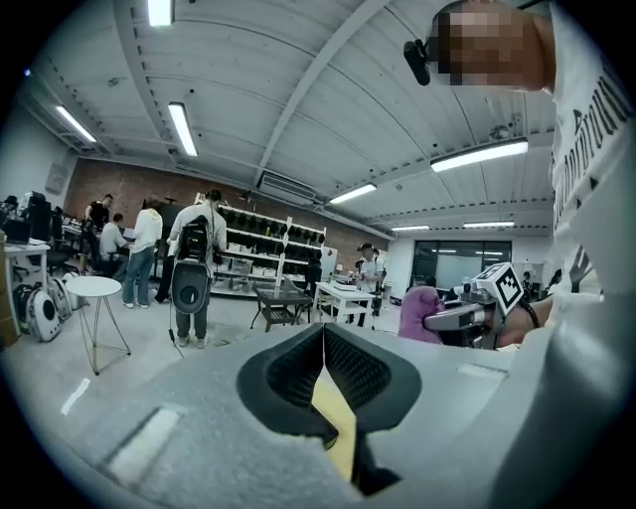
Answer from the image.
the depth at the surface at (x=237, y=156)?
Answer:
About 96.5 in.
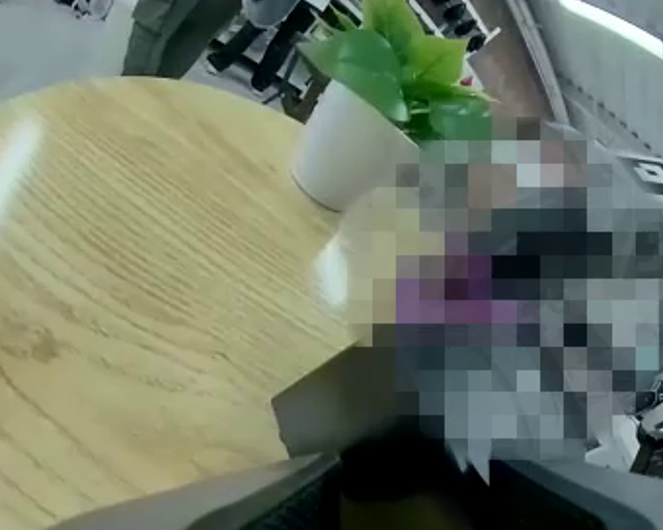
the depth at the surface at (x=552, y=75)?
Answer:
About 127.9 in.
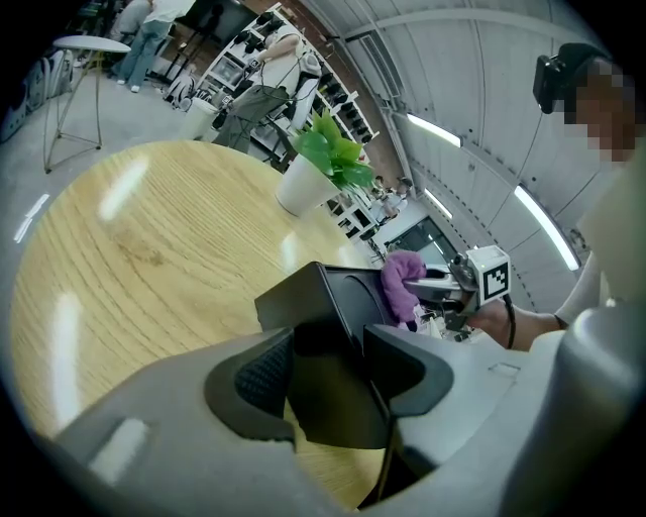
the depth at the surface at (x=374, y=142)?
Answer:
About 134.5 in.
